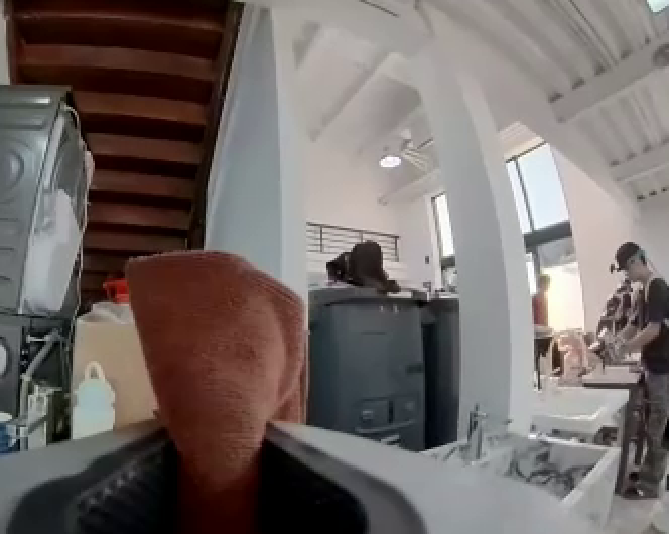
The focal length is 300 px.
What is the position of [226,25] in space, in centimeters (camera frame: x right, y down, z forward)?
(-47.8, -133.4, 133.6)

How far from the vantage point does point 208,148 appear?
1804 millimetres

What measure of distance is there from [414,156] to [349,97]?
963 mm

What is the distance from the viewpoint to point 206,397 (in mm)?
73

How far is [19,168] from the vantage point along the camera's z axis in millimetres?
588

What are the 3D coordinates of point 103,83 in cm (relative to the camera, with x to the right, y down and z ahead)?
(-125.7, -113.1, 126.8)

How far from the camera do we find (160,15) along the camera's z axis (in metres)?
1.16

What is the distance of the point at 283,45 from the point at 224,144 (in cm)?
97.3

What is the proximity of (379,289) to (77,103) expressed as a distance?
196.1 cm

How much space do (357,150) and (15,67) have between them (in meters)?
3.10

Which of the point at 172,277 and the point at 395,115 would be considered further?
the point at 395,115

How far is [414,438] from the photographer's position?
1.26 m

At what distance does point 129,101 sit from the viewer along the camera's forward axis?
4.641 feet

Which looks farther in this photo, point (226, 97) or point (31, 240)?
point (226, 97)

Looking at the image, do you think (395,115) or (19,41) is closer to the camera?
(19,41)

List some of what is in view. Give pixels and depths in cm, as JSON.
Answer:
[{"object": "cloth", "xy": [210, 365], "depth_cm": 7.7}]

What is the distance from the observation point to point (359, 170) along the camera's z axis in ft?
11.76

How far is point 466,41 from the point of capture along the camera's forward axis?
5.521 ft
